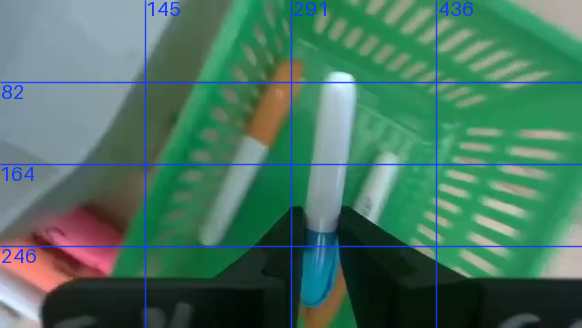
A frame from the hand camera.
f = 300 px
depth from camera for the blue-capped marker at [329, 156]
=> 90 millimetres
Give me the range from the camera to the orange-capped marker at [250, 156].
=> 121 millimetres
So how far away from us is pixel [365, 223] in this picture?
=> 90 millimetres
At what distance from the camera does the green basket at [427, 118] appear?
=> 133 millimetres
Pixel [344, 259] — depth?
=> 95 millimetres
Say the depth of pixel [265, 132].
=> 120 millimetres
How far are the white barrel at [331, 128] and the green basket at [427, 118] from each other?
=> 68 millimetres
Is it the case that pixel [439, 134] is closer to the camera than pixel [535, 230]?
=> No
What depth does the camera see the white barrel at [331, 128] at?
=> 87 millimetres
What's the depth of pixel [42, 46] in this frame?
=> 119 millimetres
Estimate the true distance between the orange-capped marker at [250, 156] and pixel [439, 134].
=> 86 millimetres
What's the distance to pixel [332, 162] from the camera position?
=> 90 millimetres
